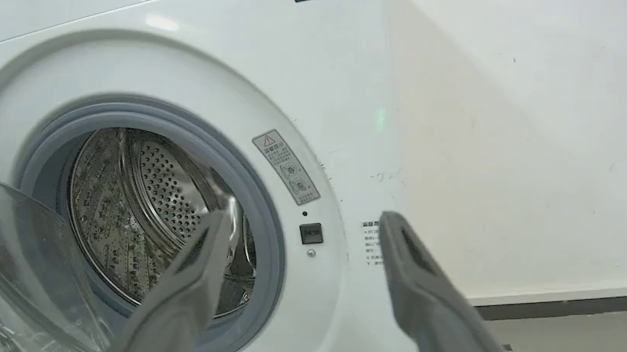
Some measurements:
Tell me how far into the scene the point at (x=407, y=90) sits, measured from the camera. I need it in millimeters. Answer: 742 millimeters.
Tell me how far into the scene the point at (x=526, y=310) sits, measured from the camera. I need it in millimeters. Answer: 878 millimeters.
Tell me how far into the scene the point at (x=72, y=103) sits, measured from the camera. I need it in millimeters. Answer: 385 millimeters.
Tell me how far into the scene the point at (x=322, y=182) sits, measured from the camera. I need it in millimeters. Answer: 367 millimeters.
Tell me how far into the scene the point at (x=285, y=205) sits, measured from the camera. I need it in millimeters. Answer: 380 millimeters.
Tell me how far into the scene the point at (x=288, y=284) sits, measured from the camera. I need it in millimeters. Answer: 404 millimeters.
